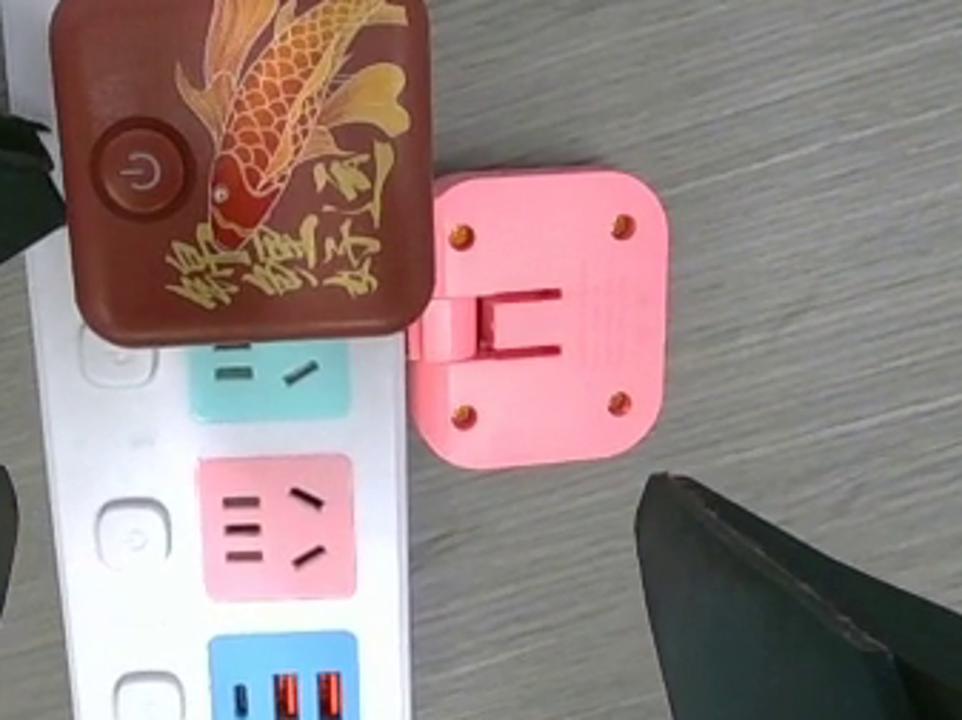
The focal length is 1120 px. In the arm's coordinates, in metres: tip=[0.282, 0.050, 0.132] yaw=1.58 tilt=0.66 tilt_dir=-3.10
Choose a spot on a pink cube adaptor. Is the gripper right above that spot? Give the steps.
Pink cube adaptor: pixel (538, 350)
Where the gripper would land: (336, 362)
Gap right in the image: about 0.044 m
Gap up in the image: about 0.002 m
Image right, in the arm's axes = (cos(yaw), sin(yaw)) = (cos(1.58), sin(1.58)) = (-0.009, 1.000)
Image up, in the arm's axes = (-sin(yaw), cos(yaw)) = (-1.000, -0.009)
Move = gap right * image right + gap up * image up = 0.044 * (-0.009, 1.000) + 0.002 * (-1.000, -0.009) = (-0.002, 0.044) m
Goal = tip + move = (0.282, 0.050) + (-0.002, 0.044) = (0.280, 0.094) m
Distance to move = sqrt((-0.002)^2 + 0.044^2) = 0.044 m
Lined up (within 0.02 m)? 0.044 >= 0.02, so no
